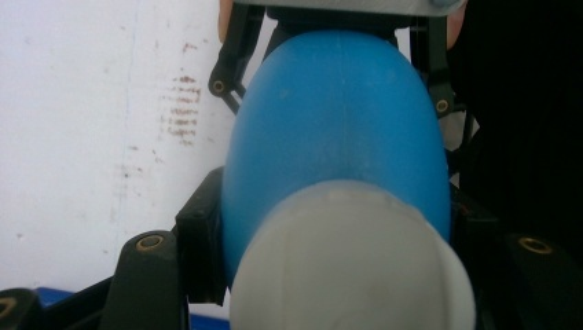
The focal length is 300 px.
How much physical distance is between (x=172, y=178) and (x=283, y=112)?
28.6 centimetres

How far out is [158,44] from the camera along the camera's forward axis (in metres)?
0.310

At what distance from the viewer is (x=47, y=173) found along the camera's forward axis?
331 millimetres

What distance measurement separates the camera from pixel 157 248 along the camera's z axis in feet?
0.225

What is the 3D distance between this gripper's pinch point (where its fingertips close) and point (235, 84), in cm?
6.1

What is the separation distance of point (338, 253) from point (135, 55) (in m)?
0.339

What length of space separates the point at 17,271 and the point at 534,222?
62.4cm

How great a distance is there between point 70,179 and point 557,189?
21.56 inches

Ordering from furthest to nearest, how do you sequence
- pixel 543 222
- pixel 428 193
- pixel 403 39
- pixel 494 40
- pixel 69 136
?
pixel 494 40 → pixel 543 222 → pixel 69 136 → pixel 403 39 → pixel 428 193

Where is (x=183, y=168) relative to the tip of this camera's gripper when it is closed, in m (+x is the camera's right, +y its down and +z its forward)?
(-0.128, -0.004, 0.212)

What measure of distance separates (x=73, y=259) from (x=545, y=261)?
0.425 meters

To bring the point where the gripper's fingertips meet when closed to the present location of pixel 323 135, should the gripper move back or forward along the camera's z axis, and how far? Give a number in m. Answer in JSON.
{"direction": "back", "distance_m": 0.045}

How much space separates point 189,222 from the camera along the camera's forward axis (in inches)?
2.86

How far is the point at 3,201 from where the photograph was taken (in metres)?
0.337

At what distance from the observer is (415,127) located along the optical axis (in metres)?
0.072

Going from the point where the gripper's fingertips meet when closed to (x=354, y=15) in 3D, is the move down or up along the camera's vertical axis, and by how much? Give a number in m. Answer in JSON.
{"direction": "up", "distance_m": 0.053}

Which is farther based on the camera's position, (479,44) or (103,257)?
(479,44)

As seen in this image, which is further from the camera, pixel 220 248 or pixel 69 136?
pixel 69 136

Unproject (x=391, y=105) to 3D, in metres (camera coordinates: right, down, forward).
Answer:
(0.024, -0.015, 0.072)

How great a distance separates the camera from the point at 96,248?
340 millimetres

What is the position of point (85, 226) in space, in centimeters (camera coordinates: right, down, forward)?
(-23.5, 6.9, 33.7)

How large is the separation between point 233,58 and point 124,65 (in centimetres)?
24.5

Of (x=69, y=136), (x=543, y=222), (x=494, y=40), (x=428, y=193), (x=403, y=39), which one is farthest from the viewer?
(x=494, y=40)

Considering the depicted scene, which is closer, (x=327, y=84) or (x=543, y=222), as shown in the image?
(x=327, y=84)

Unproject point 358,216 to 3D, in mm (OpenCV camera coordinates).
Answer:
(12, 9, 55)

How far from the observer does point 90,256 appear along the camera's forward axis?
342 millimetres

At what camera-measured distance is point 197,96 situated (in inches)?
12.41
